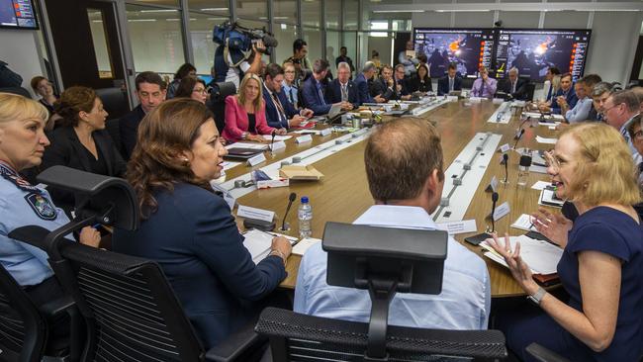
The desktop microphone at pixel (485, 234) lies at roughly 2.12 m from the camera.
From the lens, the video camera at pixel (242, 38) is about 4.61 m away.
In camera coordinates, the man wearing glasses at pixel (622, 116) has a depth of 3.23 m.
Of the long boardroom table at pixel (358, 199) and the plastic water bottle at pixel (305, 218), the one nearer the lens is the plastic water bottle.
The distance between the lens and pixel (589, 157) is 1.79 m.
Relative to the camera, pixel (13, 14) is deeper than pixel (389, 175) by 2.60 m.
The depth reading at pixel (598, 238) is 1.58 m.
